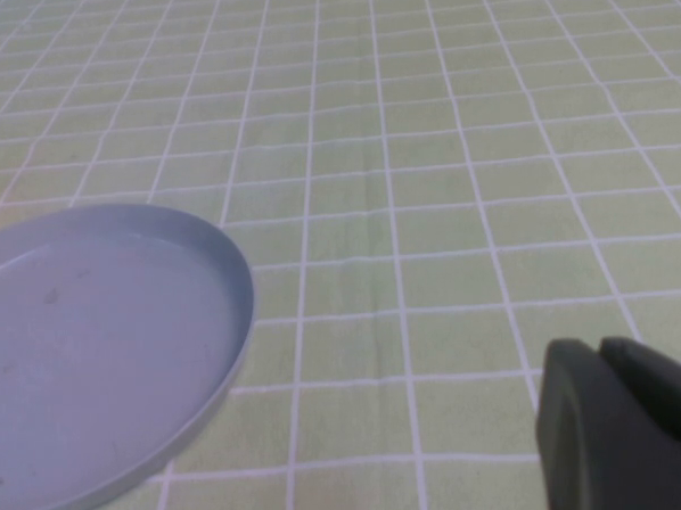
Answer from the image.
Operator: Give me the range from the camera to the grey-blue plate located at <87, 340>. Reply in plain English.
Robot: Somewhere near 337 mm.
Operator: Give me the range from the camera to pixel <669, 412>. Reply in plain English.
Robot: Somewhere near 92 mm.
Operator: Give me the range from the camera to pixel <415, 230>. Reply in plain English.
Robot: Somewhere near 388 mm.
Operator: Give me the range from the camera to pixel <412, 361>. Reply in plain English.
Robot: Somewhere near 315 mm.
Operator: Give me the range from the camera to pixel <404, 60>. Reply in plain English.
Robot: Somewhere near 555 mm.
Operator: Give me the range from the camera to pixel <165, 328>. Reply in plain English.
Robot: Somewhere near 340 mm.
Operator: How far from the camera would you say pixel <514, 40> is? Reply in plain English.
Robot: About 564 mm from the camera.
Operator: Camera-to-pixel <171, 144> range? Reply in plain English.
Robot: I'd estimate 489 mm.
